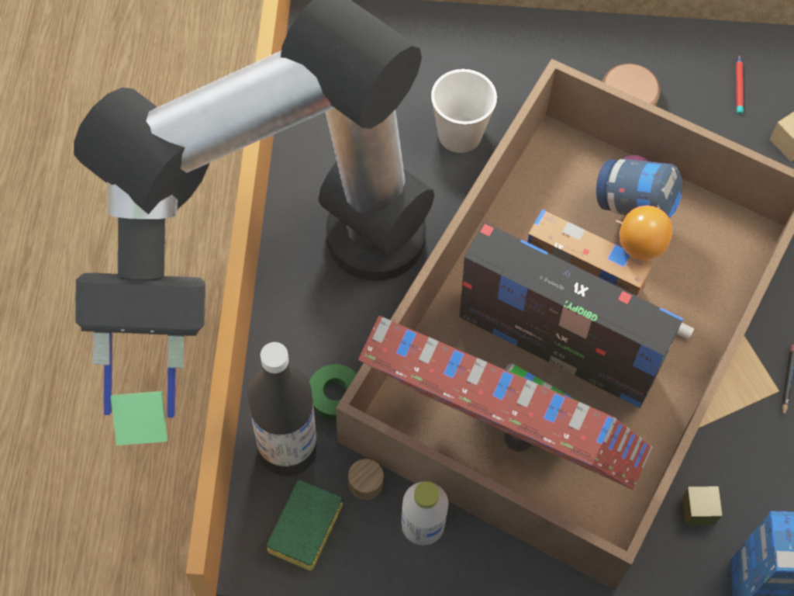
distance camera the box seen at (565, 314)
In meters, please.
Its depth is about 1.73m.
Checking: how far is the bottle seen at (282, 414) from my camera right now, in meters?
1.64m or so.
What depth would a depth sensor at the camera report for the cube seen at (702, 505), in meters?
Depth: 1.77m.
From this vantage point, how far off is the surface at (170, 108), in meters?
1.57m or so.
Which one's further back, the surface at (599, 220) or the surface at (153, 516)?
The surface at (153, 516), it's more distant.
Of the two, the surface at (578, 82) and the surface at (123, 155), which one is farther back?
It would be the surface at (578, 82).
